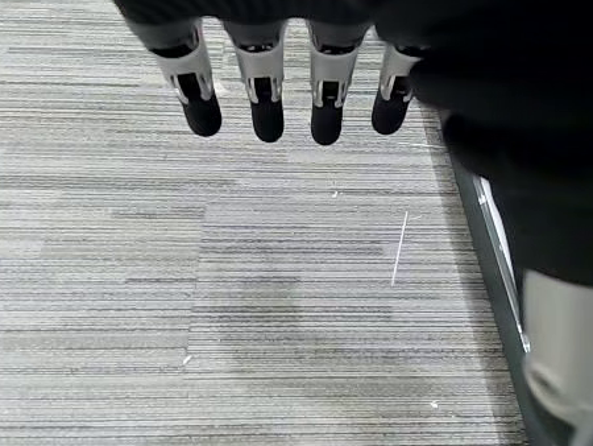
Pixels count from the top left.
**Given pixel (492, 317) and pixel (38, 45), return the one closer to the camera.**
pixel (492, 317)

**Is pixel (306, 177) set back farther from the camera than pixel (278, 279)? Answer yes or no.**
yes

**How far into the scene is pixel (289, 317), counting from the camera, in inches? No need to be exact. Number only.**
24

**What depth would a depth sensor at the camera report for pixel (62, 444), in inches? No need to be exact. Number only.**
20

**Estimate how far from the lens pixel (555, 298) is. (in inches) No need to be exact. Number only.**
2

